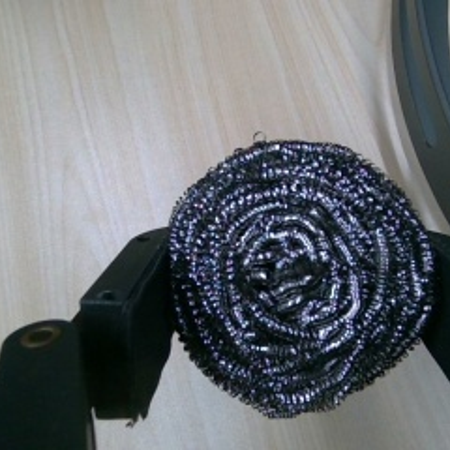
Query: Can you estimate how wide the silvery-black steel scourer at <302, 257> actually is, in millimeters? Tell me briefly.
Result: The width of the silvery-black steel scourer at <302, 257> is 51 millimeters.
